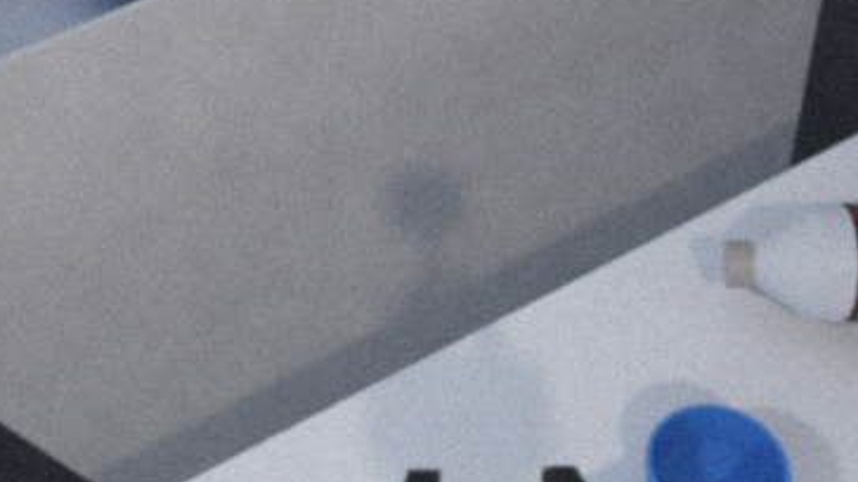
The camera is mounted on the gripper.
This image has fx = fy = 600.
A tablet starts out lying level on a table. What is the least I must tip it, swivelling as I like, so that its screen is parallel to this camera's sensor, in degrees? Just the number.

49

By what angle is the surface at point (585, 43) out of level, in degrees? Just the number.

90

